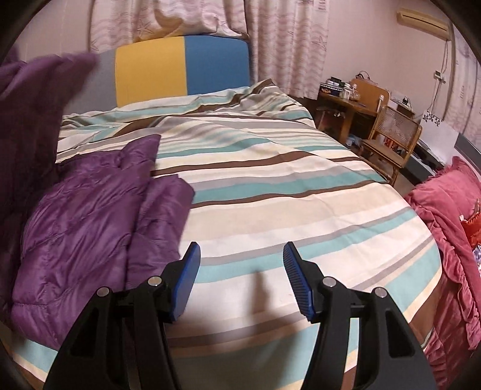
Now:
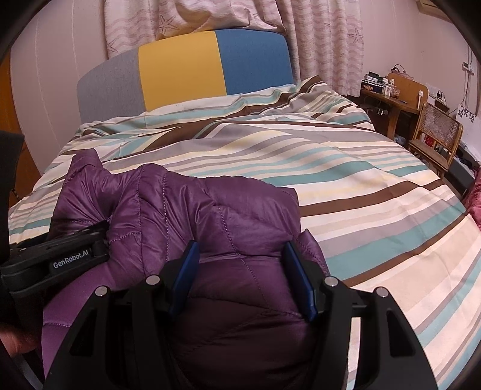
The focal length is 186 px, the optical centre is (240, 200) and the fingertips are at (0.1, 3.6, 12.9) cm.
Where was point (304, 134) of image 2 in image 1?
[229, 123]
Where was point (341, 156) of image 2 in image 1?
[245, 135]
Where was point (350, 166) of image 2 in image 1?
[250, 141]
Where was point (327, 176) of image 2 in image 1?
[230, 148]
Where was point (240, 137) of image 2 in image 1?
[176, 125]
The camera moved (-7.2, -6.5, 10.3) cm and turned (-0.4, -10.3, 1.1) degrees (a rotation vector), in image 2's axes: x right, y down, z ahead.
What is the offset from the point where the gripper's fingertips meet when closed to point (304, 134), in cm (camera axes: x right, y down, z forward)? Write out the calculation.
Match in image 1: (229, 123)
Lens distortion: too large to triangulate
Depth ≈ 28.3 cm
Right of the camera ≈ 10.8 cm
Down from the camera ≈ -11.2 cm
Offset = (right, down, depth) − fingertips = (10.8, -11.2, 28.3) − (0.1, 3.6, 12.9) = (10.7, -14.8, 15.4) cm
Between the fingers? no
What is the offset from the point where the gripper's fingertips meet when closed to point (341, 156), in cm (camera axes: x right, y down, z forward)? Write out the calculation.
Match in image 1: (245, 135)
Lens distortion: too large to triangulate
Depth ≈ 22.2 cm
Right of the camera ≈ 13.9 cm
Down from the camera ≈ -6.2 cm
Offset = (right, down, depth) − fingertips = (13.9, -6.2, 22.2) − (0.1, 3.6, 12.9) = (13.8, -9.8, 9.3) cm
Between the fingers? no
